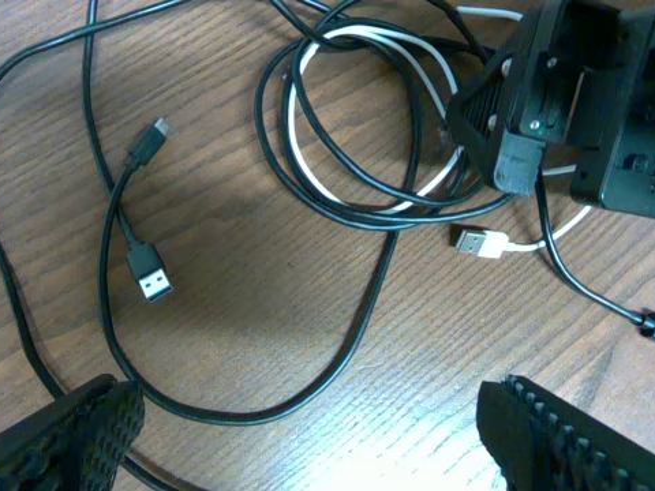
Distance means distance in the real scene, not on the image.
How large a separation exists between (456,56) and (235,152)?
14.8 centimetres

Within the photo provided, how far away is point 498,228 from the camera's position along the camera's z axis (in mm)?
251

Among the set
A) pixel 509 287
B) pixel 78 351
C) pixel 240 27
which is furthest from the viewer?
pixel 240 27

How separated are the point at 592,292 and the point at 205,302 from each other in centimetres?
20.8

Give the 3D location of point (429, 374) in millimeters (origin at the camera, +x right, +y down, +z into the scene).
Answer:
(52, 66, 229)

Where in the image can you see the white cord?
(434, 89)

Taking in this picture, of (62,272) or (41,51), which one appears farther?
(41,51)

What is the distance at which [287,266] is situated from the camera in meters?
0.234

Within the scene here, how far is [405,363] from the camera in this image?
0.229 metres

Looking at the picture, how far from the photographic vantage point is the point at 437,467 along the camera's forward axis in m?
0.219

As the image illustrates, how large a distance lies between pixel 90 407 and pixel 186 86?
217mm

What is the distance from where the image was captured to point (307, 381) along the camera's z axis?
0.729 feet

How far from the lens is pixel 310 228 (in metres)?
0.241

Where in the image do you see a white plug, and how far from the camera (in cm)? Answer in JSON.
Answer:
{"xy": [472, 244], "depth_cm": 24.5}

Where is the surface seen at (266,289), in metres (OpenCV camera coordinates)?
(-0.032, 0.023, 0.231)

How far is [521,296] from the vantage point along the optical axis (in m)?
0.243

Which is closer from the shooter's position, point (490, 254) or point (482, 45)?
point (490, 254)

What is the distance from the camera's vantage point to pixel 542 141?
6.49 inches

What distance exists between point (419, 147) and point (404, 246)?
58mm
